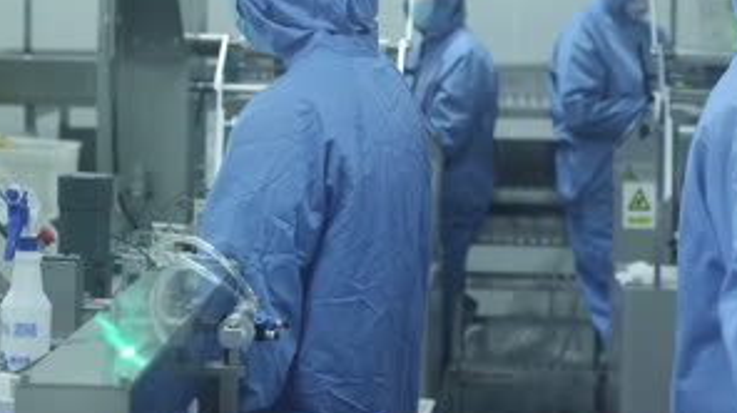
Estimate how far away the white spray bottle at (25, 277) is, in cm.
259.0
